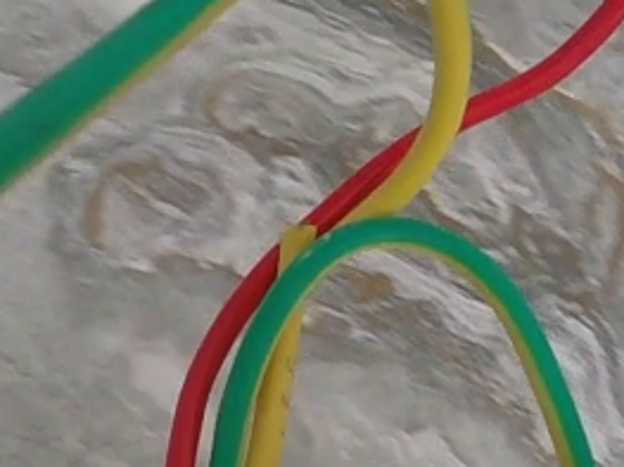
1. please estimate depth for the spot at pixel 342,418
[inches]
5.7 inches
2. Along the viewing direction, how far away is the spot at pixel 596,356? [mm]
163 millimetres
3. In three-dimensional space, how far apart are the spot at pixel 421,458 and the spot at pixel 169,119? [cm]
6.6 centimetres
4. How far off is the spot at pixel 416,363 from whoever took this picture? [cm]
15.1 centimetres
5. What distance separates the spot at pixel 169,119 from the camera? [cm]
14.6 centimetres
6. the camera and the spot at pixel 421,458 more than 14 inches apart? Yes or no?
No
